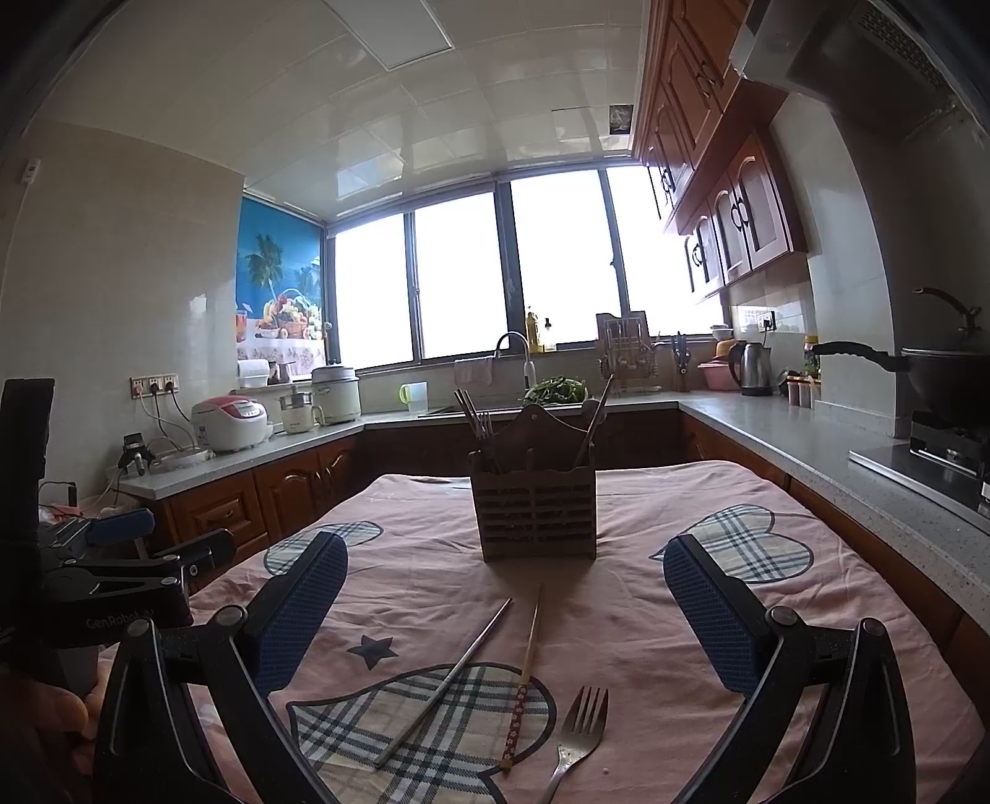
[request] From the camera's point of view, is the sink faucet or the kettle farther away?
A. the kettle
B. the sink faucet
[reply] B
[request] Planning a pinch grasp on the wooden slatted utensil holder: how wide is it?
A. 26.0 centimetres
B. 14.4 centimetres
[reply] B
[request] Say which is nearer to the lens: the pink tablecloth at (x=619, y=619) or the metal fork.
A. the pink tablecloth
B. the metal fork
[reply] B
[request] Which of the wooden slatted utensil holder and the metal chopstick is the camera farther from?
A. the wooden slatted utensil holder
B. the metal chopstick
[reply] A
